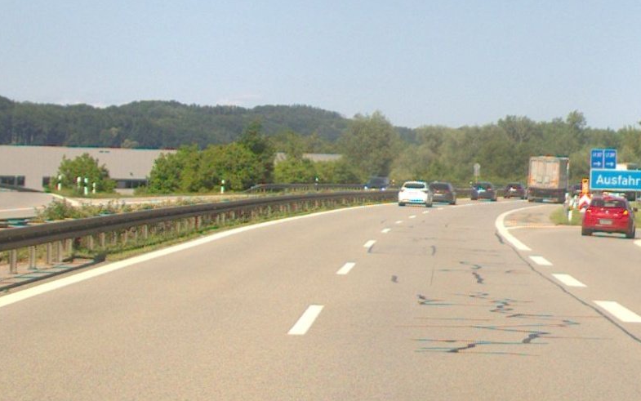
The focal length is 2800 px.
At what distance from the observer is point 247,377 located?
838 inches

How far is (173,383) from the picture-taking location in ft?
66.6

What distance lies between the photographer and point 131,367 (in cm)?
2201

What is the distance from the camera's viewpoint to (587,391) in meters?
20.3

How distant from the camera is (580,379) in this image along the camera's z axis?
857 inches

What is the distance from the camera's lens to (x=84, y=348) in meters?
24.3

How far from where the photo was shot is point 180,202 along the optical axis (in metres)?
60.4

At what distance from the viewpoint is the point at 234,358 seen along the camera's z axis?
23.6 metres
